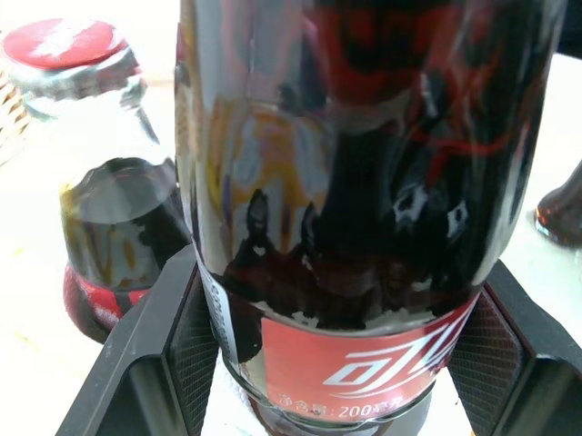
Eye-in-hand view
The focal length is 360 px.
Pick the farther one: the spot at <208, 321> or the spot at <122, 180>. Reply in plain English. -> the spot at <122, 180>
Pick the farther one: the spot at <42, 369> or the spot at <566, 252>. Reply in plain English. -> the spot at <566, 252>
Pick the farther one: the spot at <507, 407> or the spot at <526, 221>. Reply in plain English. -> the spot at <526, 221>
Distance of the spot at <207, 341> from the lens? Measure in centimetres. Reply in plain English. -> Maybe 7.2 cm.
Kindly provide the distance between the spot at <526, 221> and the spot at <208, 321>. Measure in centimetres. Reply in plain English. -> Roughly 33.7 cm in a straight line.
